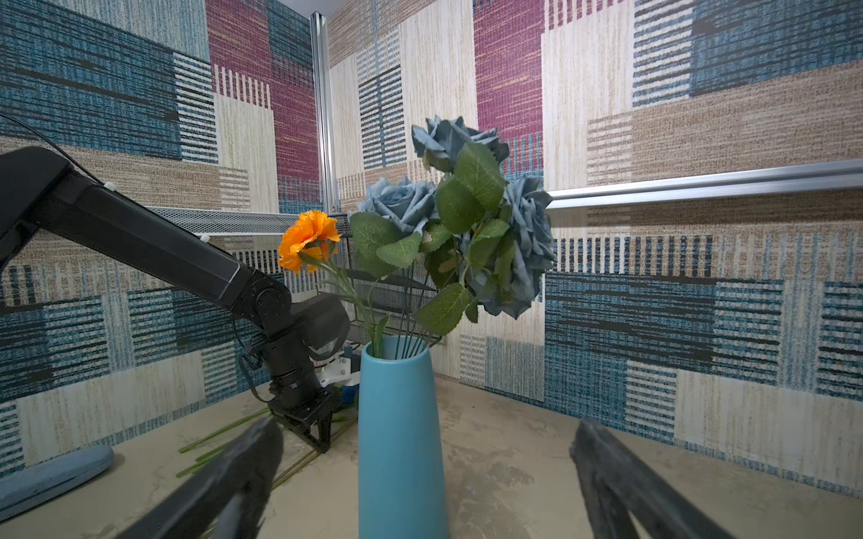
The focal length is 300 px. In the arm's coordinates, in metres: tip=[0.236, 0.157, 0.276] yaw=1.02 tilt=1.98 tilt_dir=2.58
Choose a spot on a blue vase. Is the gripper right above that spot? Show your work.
Blue vase: at (402, 498)
Where the gripper would land: below the image
Error right in the image ≈ -0.026 m
Error up in the image ≈ 0.184 m
Image right, in the arm's axes = (cos(yaw), sin(yaw)) = (cos(1.02), sin(1.02)) = (0.523, 0.852)
Image up, in the arm's axes = (-sin(yaw), cos(yaw)) = (-0.852, 0.523)
Move = error right * image right + error up * image up = -0.026 * (0.523, 0.852) + 0.184 * (-0.852, 0.523) = (-0.170, 0.074) m
Goal = tip + move = (0.236, 0.157) + (-0.170, 0.074) = (0.066, 0.231) m
Length of the move = sqrt((-0.170)^2 + 0.074^2) = 0.185 m
Lined up (within 0.02 m)? 0.185 >= 0.02, so no
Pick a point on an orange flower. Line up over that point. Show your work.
Orange flower: at (313, 227)
Where the gripper would land: below the image
Error right in the image ≈ -0.125 m
Error up in the image ≈ 0.262 m
Image right, in the arm's axes = (cos(yaw), sin(yaw)) = (cos(1.02), sin(1.02)) = (0.523, 0.852)
Image up, in the arm's axes = (-sin(yaw), cos(yaw)) = (-0.852, 0.523)
Move = error right * image right + error up * image up = -0.125 * (0.523, 0.852) + 0.262 * (-0.852, 0.523) = (-0.289, 0.031) m
Goal = tip + move = (0.236, 0.157) + (-0.289, 0.031) = (-0.053, 0.188) m
Length of the move = sqrt((-0.289)^2 + 0.031^2) = 0.291 m
Lined up before moving (within 0.02 m)? 0.291 >= 0.02, so no
